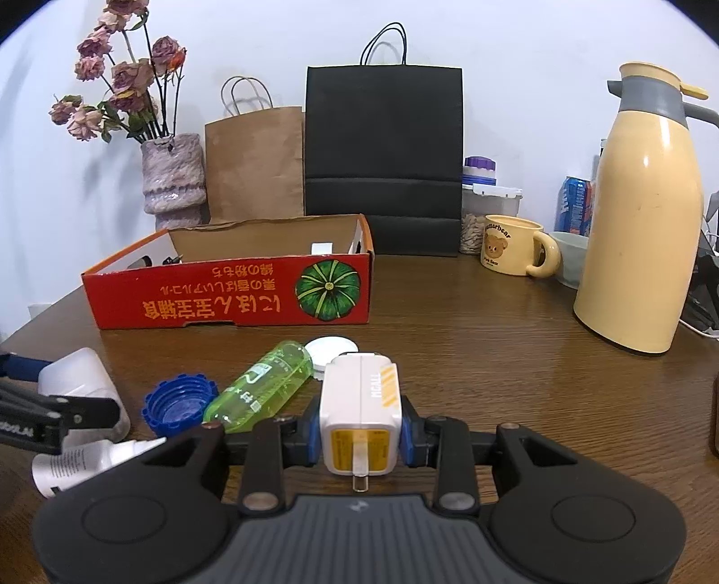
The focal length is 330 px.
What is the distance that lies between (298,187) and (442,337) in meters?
0.406

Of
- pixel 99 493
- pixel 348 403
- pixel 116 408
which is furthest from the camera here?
pixel 116 408

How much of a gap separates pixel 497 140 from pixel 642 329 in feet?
1.552

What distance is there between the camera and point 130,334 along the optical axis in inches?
12.03

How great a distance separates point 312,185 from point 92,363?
432mm

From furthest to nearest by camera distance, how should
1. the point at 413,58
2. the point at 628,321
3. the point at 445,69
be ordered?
the point at 413,58, the point at 445,69, the point at 628,321

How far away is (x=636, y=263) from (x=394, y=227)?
0.374 m

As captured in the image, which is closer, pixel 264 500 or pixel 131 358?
pixel 264 500

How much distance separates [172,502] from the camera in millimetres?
50

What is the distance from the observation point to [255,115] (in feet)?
1.667

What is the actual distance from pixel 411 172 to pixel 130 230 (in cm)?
69.4

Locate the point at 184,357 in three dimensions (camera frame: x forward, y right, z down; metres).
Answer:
(0.269, -0.159, 0.030)

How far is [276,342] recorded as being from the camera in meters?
0.296

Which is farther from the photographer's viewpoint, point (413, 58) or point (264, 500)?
point (413, 58)

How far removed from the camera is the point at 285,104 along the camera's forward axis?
542mm

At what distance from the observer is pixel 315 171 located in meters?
0.502

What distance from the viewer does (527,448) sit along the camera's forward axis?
7.8 cm

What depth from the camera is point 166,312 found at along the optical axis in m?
0.307

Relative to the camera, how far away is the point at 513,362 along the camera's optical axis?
0.266m

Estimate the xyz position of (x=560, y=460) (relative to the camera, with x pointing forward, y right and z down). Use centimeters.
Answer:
(6.8, 5.0, 3.4)

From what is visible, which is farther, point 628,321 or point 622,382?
point 628,321

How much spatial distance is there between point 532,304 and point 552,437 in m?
0.229

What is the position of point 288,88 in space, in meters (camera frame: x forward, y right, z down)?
(0.524, -0.143, -0.463)
